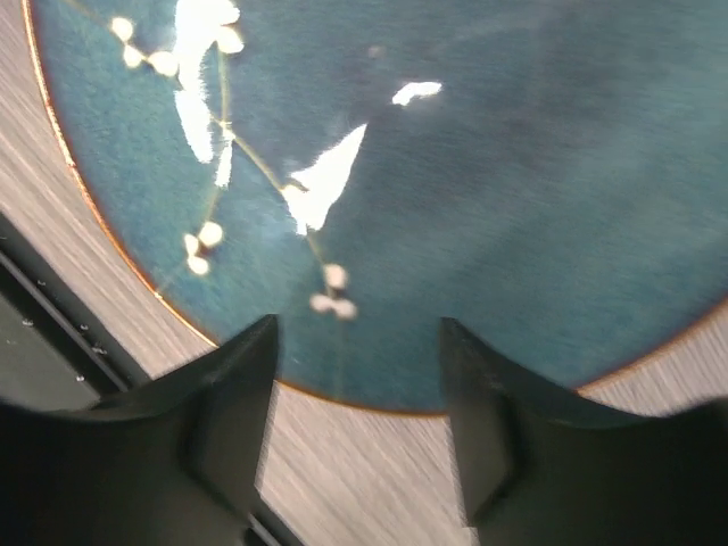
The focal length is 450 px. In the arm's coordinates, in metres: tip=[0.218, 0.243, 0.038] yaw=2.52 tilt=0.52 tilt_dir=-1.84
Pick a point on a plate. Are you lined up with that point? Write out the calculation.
Plate: pixel (367, 170)
Spot straight below the gripper: (371, 294)
Gap right in the image ≈ -0.002 m
Gap up in the image ≈ 0.048 m
Image right, in the arm's axes = (cos(yaw), sin(yaw)) = (cos(2.52), sin(2.52)) = (-0.813, 0.582)
Image up, in the arm's axes = (-sin(yaw), cos(yaw)) = (-0.582, -0.813)
Move = gap right · image right + gap up · image up = -0.002 · (-0.813, 0.582) + 0.048 · (-0.582, -0.813) = (-0.026, -0.040) m
Target = tip + move = (0.218, 0.243) + (-0.026, -0.040) = (0.192, 0.203) m
Distance to move = √((-0.026)² + (-0.040)²) = 0.048 m
Lined up (within 0.02 m)? 0.048 ≥ 0.02, so no
